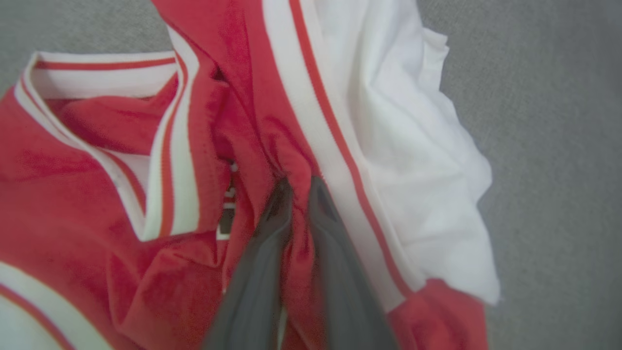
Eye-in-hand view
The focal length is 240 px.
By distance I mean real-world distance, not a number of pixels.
Question: What's the as-the-crow-flies distance from the spot at pixel (525, 118) to the spot at pixel (573, 123)? Answer in a sentence.
Answer: The direct distance between the spot at pixel (525, 118) and the spot at pixel (573, 123) works out to 4.3 cm.

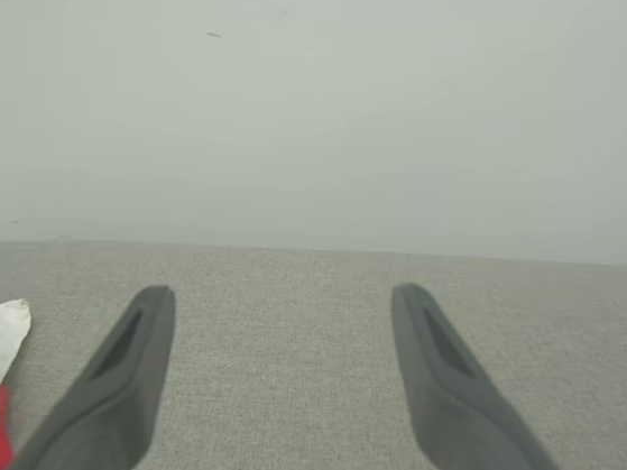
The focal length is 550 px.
Question: What's the as-the-crow-flies distance from the spot at pixel (361, 255) to the spot at pixel (141, 367)? Answer in a sentence.
Answer: The direct distance between the spot at pixel (361, 255) and the spot at pixel (141, 367) works out to 40.5 cm.

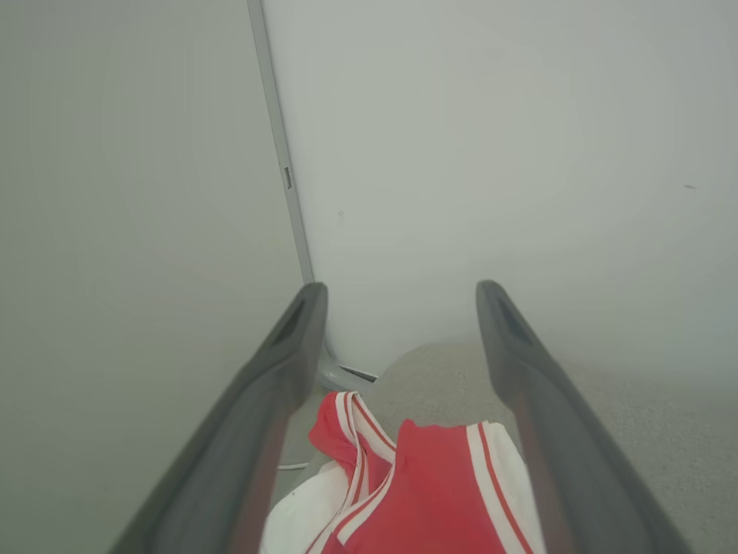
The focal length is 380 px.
Question: What's the as-the-crow-flies distance from the vertical grey strip at (283, 154) to the garment at (419, 493)? Answer in a sentence.
Answer: The direct distance between the vertical grey strip at (283, 154) and the garment at (419, 493) works out to 61.1 cm.

